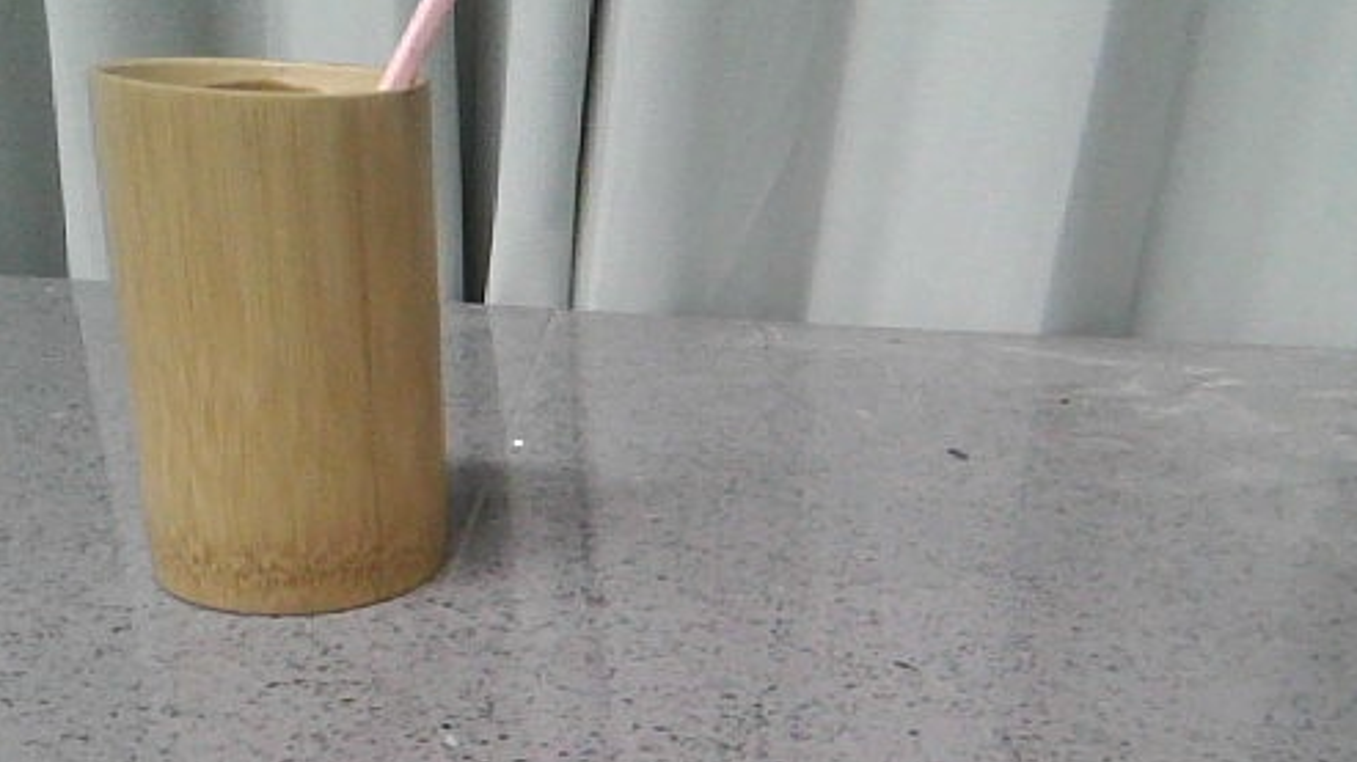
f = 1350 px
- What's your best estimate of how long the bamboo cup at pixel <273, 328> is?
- It's about 0.146 metres long.
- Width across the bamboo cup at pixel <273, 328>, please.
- 0.073 metres, roughly.
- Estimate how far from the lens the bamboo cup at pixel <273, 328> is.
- Its depth is about 0.313 metres.
